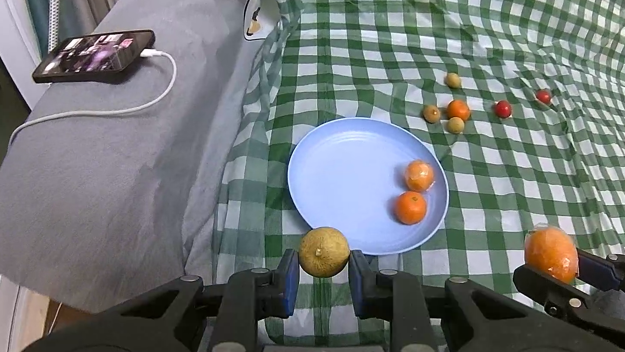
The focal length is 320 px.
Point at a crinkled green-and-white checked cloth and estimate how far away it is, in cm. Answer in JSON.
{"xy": [485, 20], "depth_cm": 61.8}
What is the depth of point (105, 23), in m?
0.315
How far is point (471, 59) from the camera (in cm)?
58.6
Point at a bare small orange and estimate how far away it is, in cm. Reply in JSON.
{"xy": [410, 208], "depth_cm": 35.9}
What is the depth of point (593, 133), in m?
0.502
